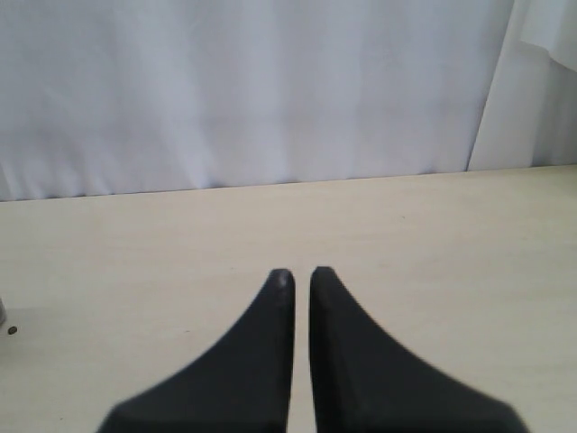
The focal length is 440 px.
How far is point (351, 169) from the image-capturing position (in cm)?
71.0

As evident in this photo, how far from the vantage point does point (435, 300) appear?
0.44 metres

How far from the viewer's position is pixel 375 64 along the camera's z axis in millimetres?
626

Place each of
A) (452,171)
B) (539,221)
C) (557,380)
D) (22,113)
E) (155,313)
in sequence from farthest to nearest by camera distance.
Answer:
(452,171) > (22,113) > (539,221) > (155,313) > (557,380)

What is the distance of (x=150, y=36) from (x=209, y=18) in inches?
3.28

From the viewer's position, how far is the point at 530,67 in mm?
640

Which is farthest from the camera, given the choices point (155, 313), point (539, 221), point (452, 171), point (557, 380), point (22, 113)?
point (452, 171)

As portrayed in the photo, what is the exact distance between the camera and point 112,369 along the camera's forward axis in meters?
0.38

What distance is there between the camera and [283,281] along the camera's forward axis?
106 mm

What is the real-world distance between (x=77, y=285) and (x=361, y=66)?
457mm

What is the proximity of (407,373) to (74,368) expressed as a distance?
0.39 metres

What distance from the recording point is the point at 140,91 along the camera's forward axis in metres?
0.63

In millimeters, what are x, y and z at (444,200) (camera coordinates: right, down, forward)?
(223, 1, 637)

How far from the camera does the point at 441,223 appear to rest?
579 mm

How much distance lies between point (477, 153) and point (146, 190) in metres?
0.53

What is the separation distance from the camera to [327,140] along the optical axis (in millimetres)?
681

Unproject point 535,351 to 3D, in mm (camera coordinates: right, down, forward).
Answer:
(208, 128, 378)

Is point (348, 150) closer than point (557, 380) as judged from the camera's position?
No

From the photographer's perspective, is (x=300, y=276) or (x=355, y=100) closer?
(x=300, y=276)

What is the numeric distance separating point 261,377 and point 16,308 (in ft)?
1.62

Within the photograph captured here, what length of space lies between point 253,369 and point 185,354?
35.3 cm

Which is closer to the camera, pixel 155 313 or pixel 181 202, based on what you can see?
pixel 155 313

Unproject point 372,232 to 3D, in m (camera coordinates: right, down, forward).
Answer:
(0.108, 0.041, 0.566)
